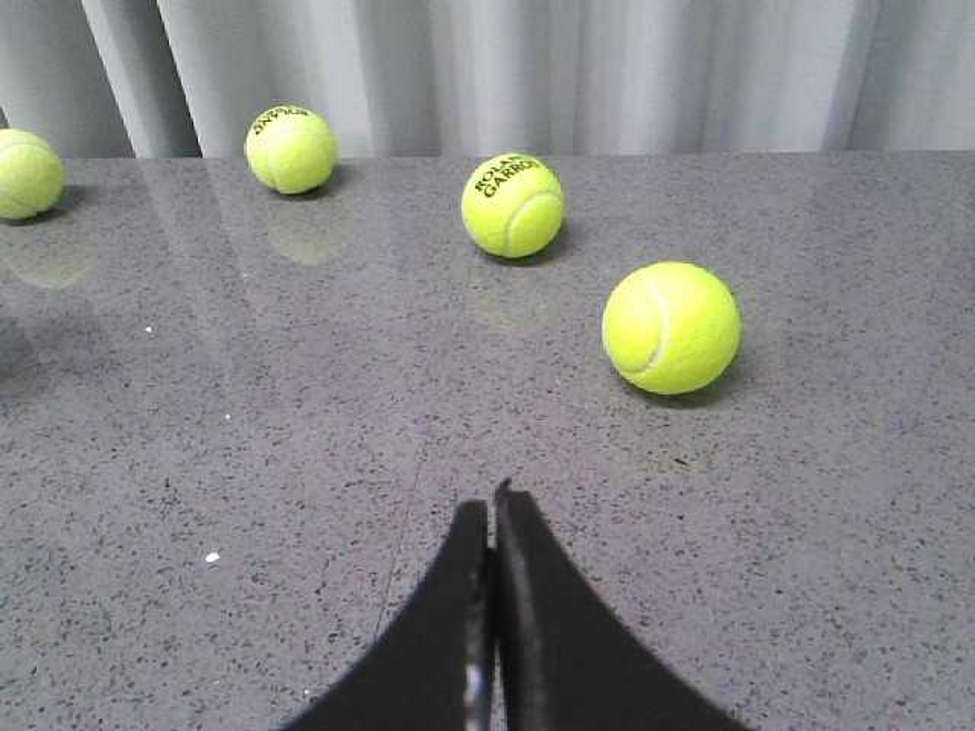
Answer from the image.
The tennis ball at column 672, row 320 — how wide is it in reality in centimeters? Just the number. -> 6.5
Checking: how far is the tennis ball at column 672, row 320 from my camera right now in centimeters? Just the number. -> 35.0
